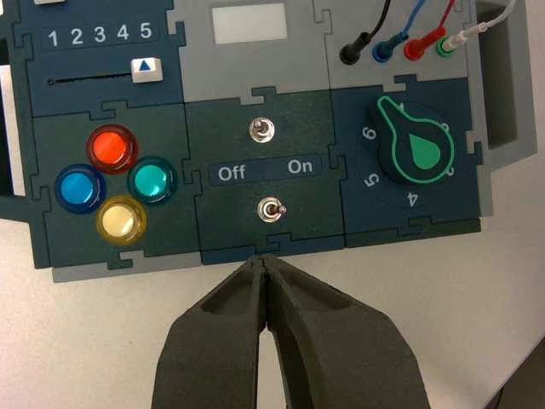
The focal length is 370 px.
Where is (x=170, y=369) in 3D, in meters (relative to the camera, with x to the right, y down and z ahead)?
(-0.019, 0.032, 0.069)

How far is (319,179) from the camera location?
0.258 m

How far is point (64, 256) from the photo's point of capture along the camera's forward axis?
23.2 centimetres

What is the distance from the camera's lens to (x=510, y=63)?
10.93 inches

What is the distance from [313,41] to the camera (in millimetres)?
256

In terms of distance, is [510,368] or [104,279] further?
[510,368]

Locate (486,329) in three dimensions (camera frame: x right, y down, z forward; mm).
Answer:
(207, 121, 374)

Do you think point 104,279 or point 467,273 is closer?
point 104,279

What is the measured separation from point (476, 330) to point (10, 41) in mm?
456

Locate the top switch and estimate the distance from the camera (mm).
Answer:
(262, 129), 251 mm

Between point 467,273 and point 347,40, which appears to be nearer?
point 347,40

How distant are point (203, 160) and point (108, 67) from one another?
87mm

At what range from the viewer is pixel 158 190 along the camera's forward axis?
0.760 ft

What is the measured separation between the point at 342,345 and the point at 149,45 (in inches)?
9.09

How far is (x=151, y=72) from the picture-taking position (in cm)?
22.6

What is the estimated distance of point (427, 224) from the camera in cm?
27.1

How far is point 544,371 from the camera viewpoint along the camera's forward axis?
462 millimetres

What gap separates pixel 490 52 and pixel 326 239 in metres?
0.181
